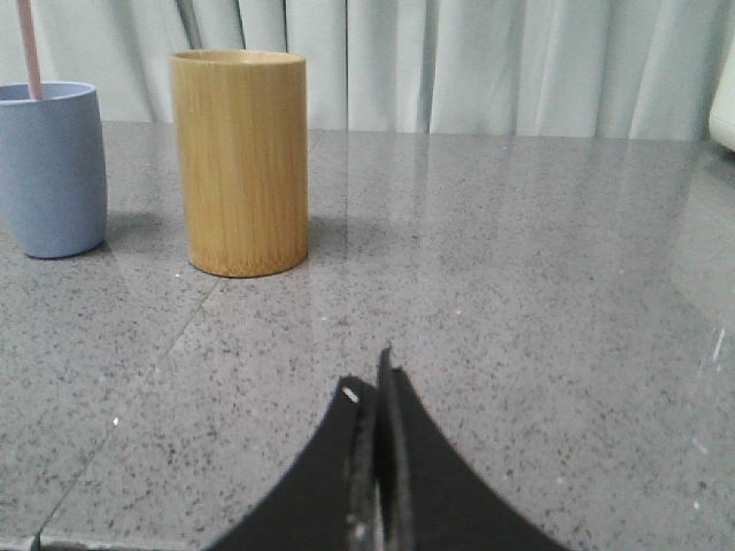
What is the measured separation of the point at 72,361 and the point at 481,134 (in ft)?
1.943

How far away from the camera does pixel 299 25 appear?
0.709 meters

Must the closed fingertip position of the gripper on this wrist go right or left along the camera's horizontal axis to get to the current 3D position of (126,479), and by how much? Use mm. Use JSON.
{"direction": "left", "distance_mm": 91}

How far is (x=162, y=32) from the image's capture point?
2.335ft

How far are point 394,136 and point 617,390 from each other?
20.90 inches

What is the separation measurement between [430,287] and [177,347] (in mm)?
153

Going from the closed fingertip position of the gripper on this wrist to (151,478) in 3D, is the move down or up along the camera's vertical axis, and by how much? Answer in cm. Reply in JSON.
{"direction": "down", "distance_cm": 4.8}

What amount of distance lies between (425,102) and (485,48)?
96 millimetres

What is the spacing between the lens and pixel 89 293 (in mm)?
341

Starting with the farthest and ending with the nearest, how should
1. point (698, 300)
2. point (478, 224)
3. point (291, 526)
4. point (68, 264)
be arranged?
point (478, 224)
point (68, 264)
point (698, 300)
point (291, 526)

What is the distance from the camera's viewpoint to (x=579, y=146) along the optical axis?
68.9 cm

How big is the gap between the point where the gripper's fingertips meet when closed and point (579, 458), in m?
0.141

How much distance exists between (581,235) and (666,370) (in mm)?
172

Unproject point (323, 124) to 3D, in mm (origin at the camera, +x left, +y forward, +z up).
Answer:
(55, 761, 185)

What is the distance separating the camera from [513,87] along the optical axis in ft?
2.353

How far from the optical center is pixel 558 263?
388mm

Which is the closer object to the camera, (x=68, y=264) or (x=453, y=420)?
(x=453, y=420)

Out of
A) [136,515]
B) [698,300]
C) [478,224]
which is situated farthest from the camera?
[478,224]

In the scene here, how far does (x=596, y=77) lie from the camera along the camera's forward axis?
693 mm

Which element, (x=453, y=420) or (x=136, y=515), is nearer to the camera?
(x=136, y=515)

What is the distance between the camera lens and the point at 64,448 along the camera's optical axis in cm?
22.5

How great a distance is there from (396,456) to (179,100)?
0.291 meters

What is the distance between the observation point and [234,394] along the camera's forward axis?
0.256 metres

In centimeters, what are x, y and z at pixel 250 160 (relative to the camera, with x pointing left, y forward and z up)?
(6.6, 32.9, 5.9)

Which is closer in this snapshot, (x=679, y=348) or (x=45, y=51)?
(x=679, y=348)

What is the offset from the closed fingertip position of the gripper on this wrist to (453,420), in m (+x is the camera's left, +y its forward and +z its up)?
(-0.035, 0.125, -0.036)

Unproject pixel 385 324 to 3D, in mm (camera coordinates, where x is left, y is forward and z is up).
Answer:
(-12, 312, -34)
